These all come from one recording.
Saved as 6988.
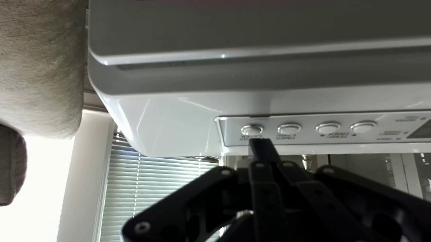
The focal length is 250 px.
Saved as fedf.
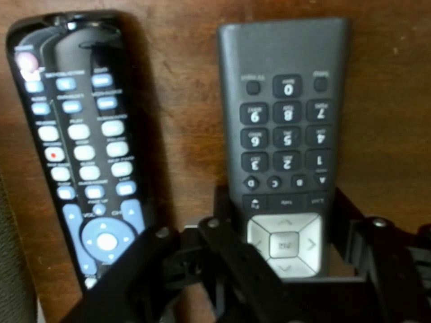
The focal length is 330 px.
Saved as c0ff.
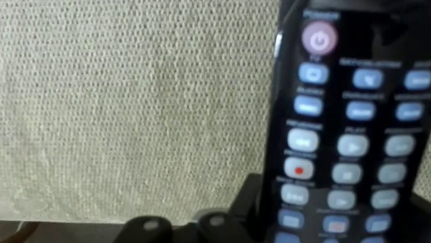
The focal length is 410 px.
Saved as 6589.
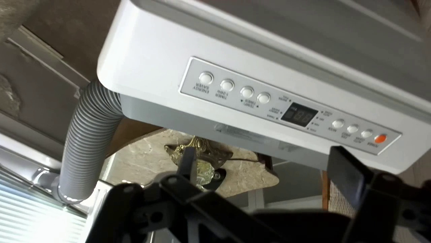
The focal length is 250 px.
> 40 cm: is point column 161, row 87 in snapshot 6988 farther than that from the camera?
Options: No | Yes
No
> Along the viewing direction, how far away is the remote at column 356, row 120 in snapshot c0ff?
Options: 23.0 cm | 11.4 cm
11.4 cm
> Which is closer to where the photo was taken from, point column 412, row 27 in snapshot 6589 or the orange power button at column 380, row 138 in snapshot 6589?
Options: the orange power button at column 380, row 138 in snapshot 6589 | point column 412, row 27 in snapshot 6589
the orange power button at column 380, row 138 in snapshot 6589
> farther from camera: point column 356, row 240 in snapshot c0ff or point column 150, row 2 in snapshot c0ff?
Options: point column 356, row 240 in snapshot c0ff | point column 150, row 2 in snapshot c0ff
point column 150, row 2 in snapshot c0ff
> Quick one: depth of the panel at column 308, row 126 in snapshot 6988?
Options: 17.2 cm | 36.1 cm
17.2 cm
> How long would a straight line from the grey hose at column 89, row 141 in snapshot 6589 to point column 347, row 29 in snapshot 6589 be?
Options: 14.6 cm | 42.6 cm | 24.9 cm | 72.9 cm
72.9 cm
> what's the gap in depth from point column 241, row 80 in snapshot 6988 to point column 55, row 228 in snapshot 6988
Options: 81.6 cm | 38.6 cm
81.6 cm
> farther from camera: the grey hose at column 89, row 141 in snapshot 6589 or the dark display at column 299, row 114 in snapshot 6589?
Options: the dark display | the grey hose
the grey hose
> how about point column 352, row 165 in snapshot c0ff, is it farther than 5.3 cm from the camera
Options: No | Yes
Yes
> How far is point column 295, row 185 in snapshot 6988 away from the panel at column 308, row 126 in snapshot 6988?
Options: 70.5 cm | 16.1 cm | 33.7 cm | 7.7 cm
7.7 cm
